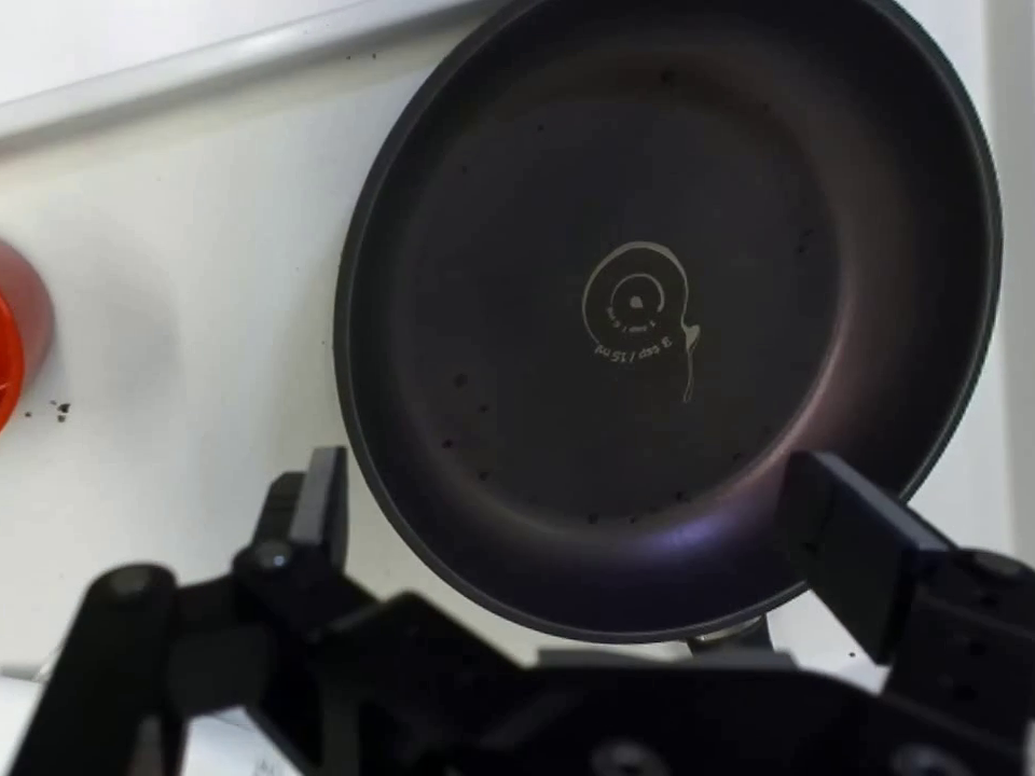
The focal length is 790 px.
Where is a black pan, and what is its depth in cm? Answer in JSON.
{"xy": [637, 432], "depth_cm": 40.9}
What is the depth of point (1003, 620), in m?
0.101
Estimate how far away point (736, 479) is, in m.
0.416
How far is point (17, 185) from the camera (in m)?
0.339
